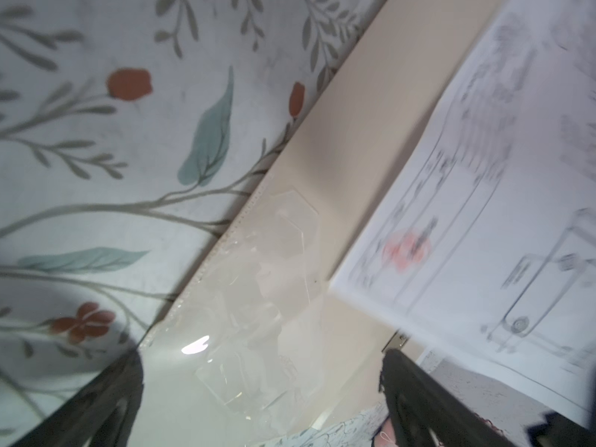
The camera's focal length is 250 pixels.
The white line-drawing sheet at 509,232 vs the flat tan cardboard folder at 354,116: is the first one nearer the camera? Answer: Nope.
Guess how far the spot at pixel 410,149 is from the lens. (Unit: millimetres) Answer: It's roughly 137mm from the lens.
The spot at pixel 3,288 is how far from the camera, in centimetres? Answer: The depth is 5.4cm.
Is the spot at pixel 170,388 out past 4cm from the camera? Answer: Yep.
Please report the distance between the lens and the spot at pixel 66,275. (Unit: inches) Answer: The spot at pixel 66,275 sits about 2.5in away.
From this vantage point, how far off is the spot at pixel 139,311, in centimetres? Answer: The camera is 8.2cm from the spot at pixel 139,311.
